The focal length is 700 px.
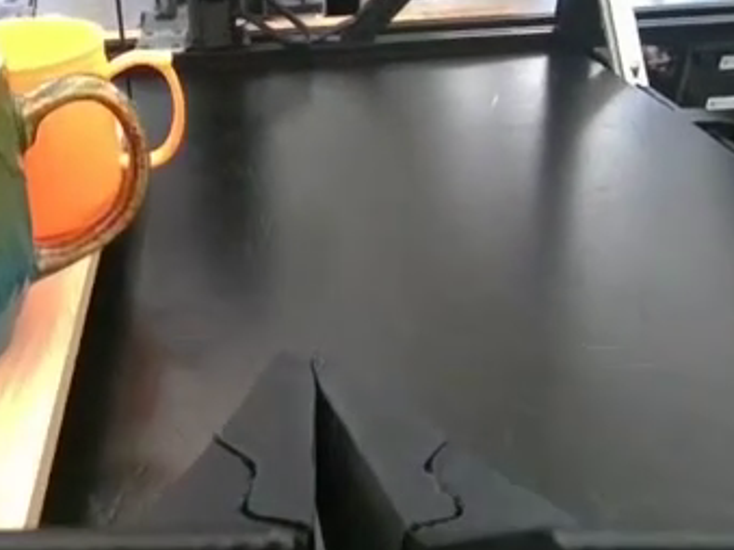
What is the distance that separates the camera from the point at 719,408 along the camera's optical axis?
320 millimetres

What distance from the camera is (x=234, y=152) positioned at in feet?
1.653

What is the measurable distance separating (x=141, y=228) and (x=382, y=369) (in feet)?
0.601

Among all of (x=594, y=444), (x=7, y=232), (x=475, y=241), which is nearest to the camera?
(x=7, y=232)

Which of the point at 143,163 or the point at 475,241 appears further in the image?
the point at 475,241

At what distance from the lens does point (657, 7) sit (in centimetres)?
77.3

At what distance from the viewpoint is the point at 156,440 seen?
28.0 cm

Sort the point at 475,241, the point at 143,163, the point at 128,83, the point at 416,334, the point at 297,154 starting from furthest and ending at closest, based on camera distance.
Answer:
1. the point at 128,83
2. the point at 297,154
3. the point at 475,241
4. the point at 416,334
5. the point at 143,163

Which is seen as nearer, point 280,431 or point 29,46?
point 280,431

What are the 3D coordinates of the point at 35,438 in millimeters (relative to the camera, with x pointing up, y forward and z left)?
(-55, 222, 111)

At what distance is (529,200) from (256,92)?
0.876 feet

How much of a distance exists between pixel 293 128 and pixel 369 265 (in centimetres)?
19.1

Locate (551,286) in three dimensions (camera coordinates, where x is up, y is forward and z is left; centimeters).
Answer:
(-0.6, 38.4, -9.3)

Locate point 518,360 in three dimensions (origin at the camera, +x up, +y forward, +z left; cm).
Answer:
(-3.9, 33.6, -6.7)

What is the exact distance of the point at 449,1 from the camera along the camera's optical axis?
82.5cm

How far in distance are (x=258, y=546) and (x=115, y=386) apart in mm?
293

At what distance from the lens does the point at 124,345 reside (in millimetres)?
326

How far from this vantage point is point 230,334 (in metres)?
0.339

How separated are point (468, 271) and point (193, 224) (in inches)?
6.45

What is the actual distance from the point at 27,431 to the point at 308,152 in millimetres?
325

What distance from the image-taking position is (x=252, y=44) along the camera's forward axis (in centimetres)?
67.3

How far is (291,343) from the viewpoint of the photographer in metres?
0.335

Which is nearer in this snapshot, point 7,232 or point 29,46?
point 7,232
